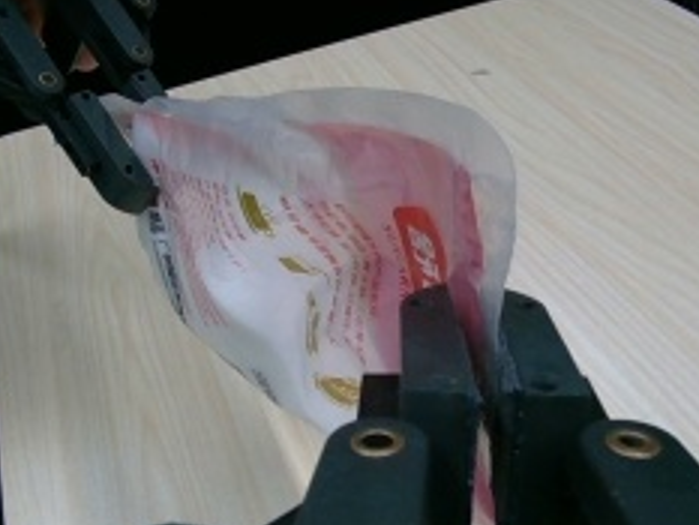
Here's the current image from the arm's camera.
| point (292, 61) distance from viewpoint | 0.568 m |
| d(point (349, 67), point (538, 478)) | 0.509 m |
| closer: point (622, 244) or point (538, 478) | point (538, 478) |
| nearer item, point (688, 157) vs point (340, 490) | point (340, 490) |
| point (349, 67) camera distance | 0.550 m |
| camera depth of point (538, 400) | 0.076 m |
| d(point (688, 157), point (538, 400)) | 0.412 m |
